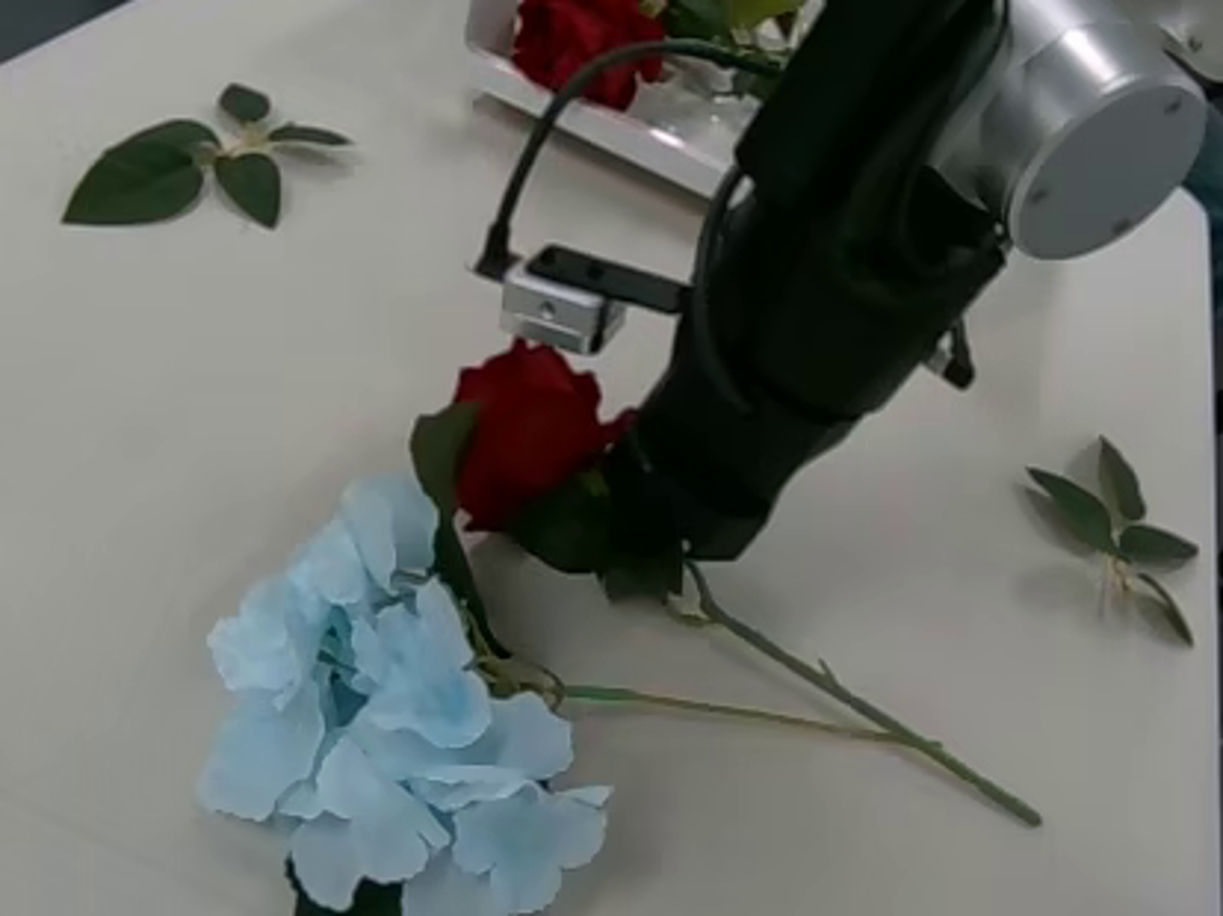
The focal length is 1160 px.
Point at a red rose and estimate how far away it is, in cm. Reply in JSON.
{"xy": [533, 421], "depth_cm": 44.4}
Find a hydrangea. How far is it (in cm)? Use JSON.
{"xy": [361, 704], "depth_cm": 39.2}
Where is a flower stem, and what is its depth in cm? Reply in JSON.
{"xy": [710, 607], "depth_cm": 52.1}
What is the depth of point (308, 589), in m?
0.39
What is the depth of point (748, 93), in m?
0.79
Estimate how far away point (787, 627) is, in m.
0.53
